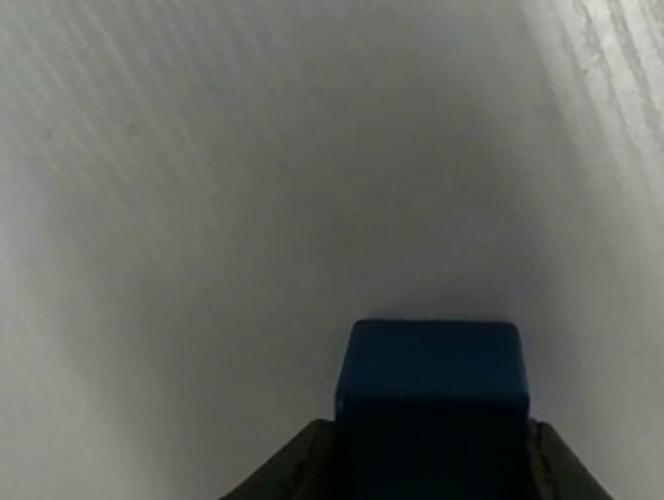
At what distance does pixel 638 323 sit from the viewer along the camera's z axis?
0.492 ft

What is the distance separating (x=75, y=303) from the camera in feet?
0.540

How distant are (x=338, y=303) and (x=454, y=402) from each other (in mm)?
36

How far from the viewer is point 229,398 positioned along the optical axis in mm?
166

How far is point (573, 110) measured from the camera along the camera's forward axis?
5.56 inches

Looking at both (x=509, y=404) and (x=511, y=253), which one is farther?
(x=511, y=253)

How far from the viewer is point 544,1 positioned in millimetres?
137

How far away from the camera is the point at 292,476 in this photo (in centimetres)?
11.5

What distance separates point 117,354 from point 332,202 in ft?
0.166

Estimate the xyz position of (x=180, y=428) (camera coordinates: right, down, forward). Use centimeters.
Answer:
(-2.9, 3.5, 17.0)

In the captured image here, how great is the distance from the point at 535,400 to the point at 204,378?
0.063 m

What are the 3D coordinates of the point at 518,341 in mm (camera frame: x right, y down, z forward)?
(33, 16, 148)

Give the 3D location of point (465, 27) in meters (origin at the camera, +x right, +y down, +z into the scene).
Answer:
(0.022, -0.035, 0.140)

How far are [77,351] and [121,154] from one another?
0.128 feet

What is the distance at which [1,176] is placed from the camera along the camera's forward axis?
0.522 feet

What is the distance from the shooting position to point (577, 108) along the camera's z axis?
0.141 meters

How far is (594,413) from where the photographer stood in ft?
0.513

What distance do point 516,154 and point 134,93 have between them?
64mm

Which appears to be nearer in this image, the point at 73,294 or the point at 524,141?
the point at 524,141
